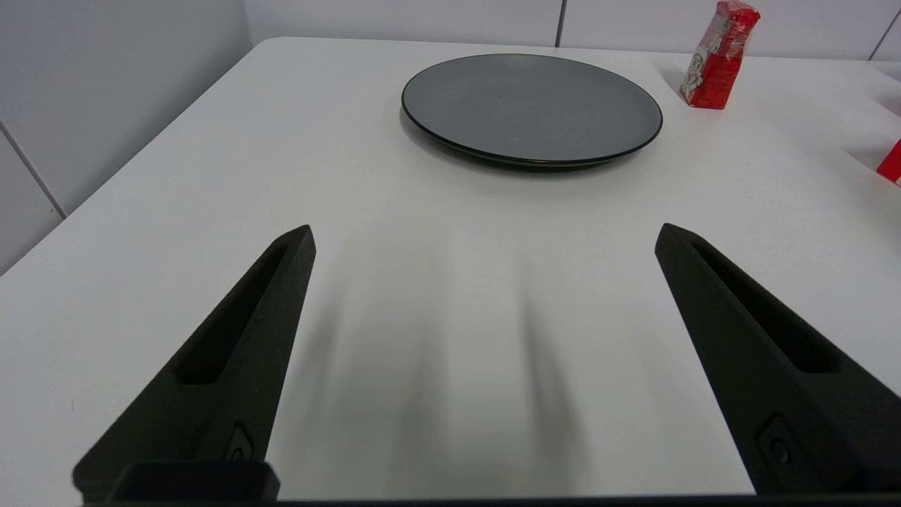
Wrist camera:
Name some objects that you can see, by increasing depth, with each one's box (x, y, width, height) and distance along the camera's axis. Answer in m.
1. gray plate: [402, 54, 260, 114]; 0.417 m
2. red snack package: [680, 0, 80, 109]; 0.425 m

